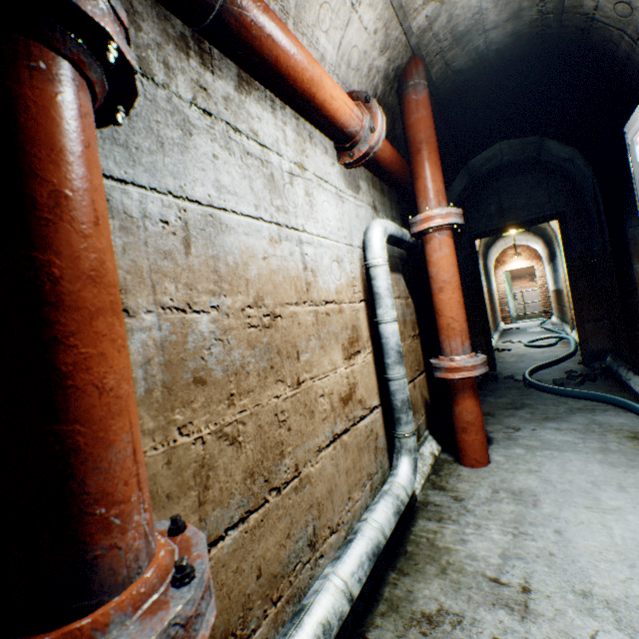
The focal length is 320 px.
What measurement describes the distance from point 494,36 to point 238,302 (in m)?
2.89

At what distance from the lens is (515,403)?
3412mm

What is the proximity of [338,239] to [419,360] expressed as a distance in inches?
57.5

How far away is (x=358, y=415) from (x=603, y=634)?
1.10 metres

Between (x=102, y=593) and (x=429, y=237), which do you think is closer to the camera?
(x=102, y=593)

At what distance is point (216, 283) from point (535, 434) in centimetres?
283

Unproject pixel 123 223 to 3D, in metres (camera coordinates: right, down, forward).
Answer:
(-0.49, -0.24, 0.80)

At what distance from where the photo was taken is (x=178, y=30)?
102 centimetres

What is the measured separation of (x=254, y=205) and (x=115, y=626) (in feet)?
3.82

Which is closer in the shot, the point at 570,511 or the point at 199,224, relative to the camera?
the point at 199,224

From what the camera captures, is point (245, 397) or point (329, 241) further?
point (329, 241)

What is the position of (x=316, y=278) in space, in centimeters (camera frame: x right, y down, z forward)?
(-2, -20, 152)

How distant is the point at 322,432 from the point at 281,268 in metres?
0.73

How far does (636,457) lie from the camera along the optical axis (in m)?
2.05

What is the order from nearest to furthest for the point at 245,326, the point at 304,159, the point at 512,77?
the point at 245,326 → the point at 304,159 → the point at 512,77

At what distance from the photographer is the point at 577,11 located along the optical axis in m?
2.06

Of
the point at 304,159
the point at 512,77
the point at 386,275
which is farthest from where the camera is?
the point at 512,77

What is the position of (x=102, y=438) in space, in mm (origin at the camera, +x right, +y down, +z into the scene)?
(-348, 191, 512)

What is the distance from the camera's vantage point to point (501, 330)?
10.8 meters

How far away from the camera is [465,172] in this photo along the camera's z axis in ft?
14.6

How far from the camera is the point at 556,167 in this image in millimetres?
4359

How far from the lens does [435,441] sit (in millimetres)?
2584

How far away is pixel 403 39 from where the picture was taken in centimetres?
211
